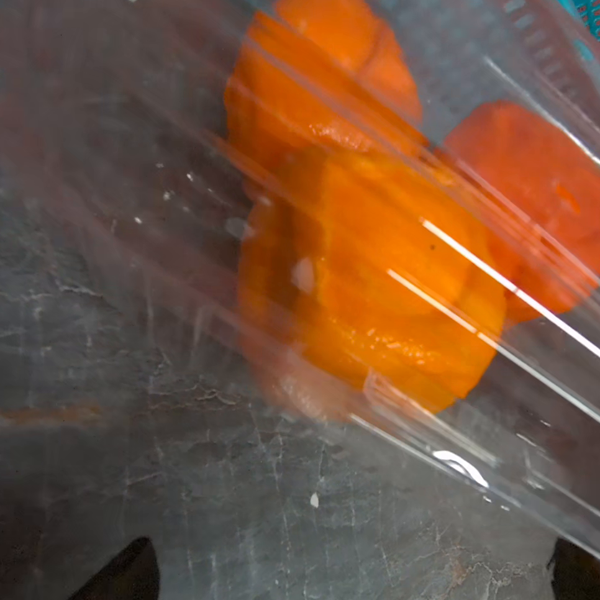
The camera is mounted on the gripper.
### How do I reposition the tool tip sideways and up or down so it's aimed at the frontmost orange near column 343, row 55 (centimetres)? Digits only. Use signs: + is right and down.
-0.5, -9.8

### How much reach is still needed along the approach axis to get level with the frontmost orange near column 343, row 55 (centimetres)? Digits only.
9.0

